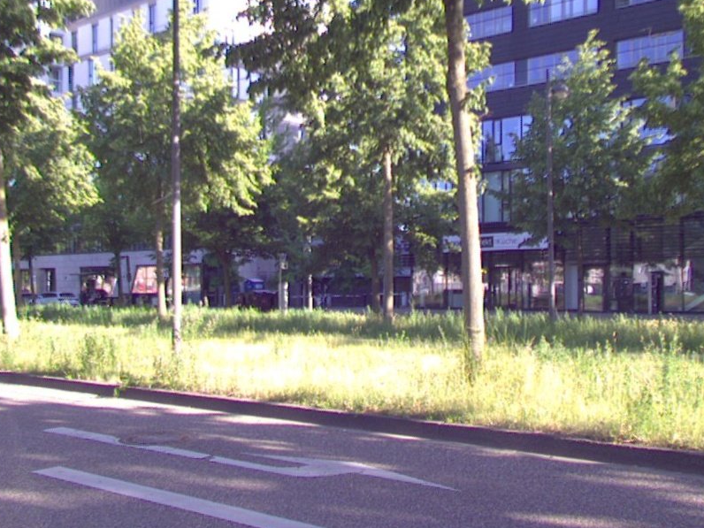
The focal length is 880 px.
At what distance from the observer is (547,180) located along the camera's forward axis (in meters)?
32.7

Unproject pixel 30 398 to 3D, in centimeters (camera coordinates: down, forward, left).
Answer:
(174, 1172, 429)

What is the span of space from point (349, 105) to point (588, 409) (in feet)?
60.0

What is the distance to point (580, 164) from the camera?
3078 centimetres

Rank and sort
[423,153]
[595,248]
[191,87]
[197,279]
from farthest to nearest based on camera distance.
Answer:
[197,279] > [595,248] > [191,87] > [423,153]

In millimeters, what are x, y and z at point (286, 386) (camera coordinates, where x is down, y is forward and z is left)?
(1366, 10084, 754)

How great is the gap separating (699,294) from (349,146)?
28513mm

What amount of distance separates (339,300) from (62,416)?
197 feet

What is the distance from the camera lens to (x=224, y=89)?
29.9 meters

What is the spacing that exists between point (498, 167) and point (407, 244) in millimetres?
14699

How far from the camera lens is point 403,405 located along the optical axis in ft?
29.2

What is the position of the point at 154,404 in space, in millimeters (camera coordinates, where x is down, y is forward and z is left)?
(1695, 10893, 2450)

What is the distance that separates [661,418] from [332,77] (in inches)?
236

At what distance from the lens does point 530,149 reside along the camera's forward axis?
32921mm

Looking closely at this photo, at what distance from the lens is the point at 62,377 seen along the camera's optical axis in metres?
12.7

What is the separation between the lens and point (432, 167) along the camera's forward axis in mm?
27631

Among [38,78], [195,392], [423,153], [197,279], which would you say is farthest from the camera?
[197,279]

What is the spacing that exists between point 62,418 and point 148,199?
71.0 ft

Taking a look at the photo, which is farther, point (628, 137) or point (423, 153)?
point (628, 137)

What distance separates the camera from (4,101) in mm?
15143

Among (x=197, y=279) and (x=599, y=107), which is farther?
(x=197, y=279)

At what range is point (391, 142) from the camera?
24.6m

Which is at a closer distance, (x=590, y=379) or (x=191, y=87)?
(x=590, y=379)
